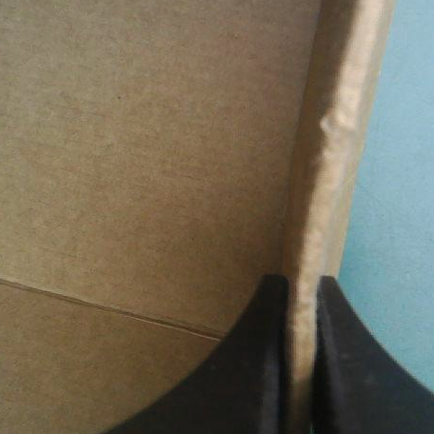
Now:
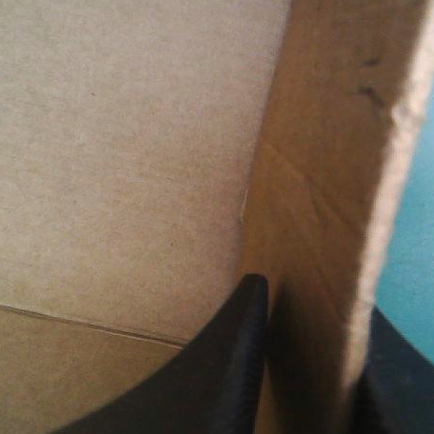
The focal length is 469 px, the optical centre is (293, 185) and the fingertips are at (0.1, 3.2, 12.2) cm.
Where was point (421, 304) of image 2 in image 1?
[382, 278]
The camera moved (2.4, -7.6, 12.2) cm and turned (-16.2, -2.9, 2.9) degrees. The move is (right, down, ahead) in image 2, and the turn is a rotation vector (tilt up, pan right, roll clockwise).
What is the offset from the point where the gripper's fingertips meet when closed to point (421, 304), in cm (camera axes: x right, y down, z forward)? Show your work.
Same point in image 1: (382, 278)
Lens distortion: small
Without the rotation = (382, 278) rotated by (16.2, 2.9, -2.9) degrees = (407, 139)
Parallax in y = 139 - 304 = -165 px
Pixels from centre = 139 - 185 = -46 px
Depth = (focal length * move down - pixels from centre * move ahead) / parallax = (469 * (-7.6) - (-46) * 12.2) / (-165) = (-3564.4 - (-561.2)) / (-165) = -3003.2 / (-165) = 18.2 cm
Right of the camera = (x - centre x) * depth / focal length = (421 - 293) * 18.2 / 469 = 5.0 cm
Down from the camera = (y - centre y) * depth / focal length = (304 - 185) * 18.2 / 469 = 4.6 cm
Offset = (right, down, depth) - fingertips = (5.0, 4.6, 18.2) - (0.1, 3.2, 12.2) = (4.9, 1.4, 6.0) cm
Between the fingers? no
